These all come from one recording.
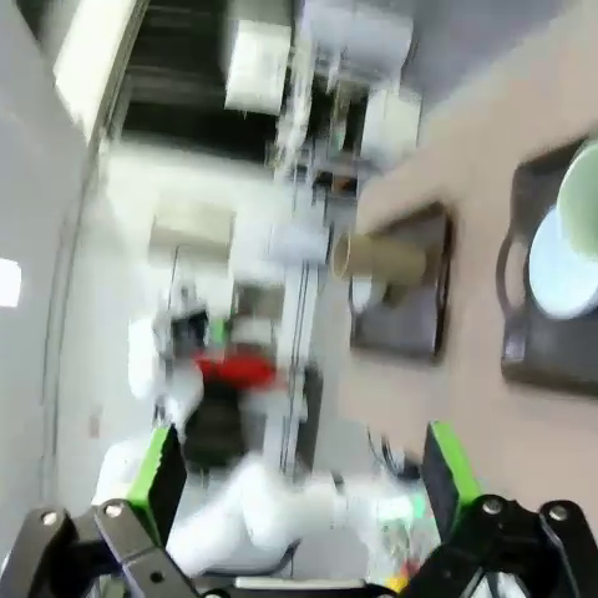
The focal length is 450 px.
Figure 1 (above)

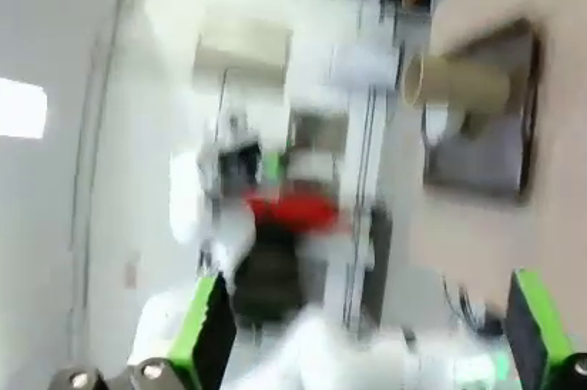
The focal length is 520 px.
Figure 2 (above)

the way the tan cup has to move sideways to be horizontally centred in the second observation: left.
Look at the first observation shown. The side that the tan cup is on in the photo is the right.
